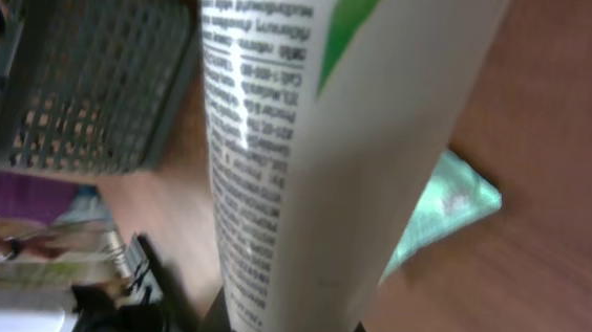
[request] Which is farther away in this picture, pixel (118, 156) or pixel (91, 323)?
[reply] pixel (118, 156)
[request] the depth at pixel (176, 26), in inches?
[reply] roughly 23.5 inches
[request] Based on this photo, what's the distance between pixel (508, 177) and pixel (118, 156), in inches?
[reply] roughly 24.0 inches
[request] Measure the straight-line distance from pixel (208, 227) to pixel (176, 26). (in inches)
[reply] roughly 14.3 inches
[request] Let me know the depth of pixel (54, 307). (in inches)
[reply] roughly 15.5 inches
